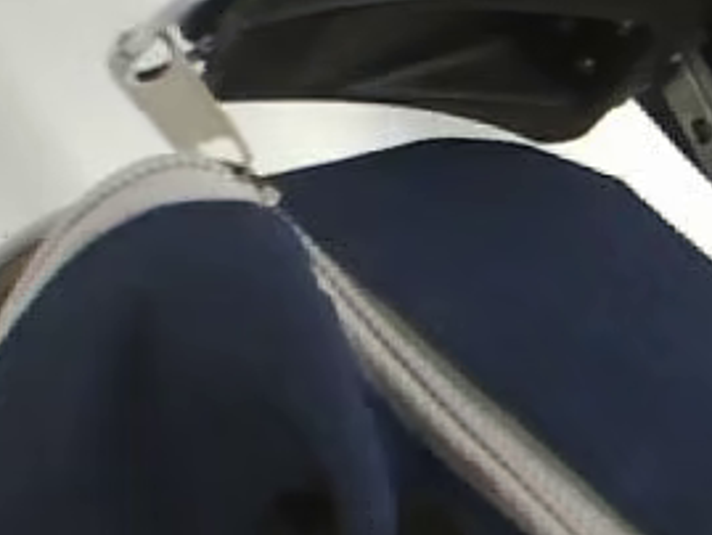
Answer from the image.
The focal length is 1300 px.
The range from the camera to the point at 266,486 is 4.5 inches.
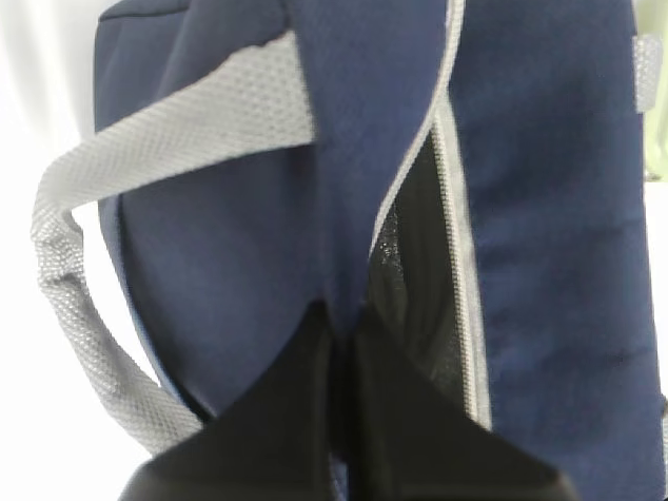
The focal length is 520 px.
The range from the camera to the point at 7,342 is 11.7 inches.
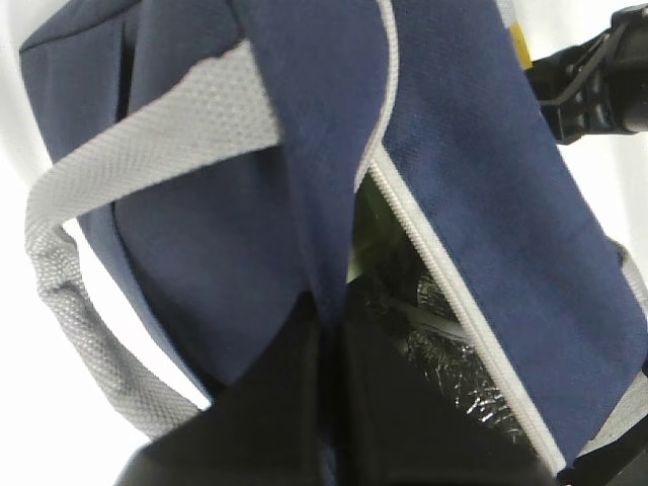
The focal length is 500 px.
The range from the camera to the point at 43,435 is 12.1 inches.
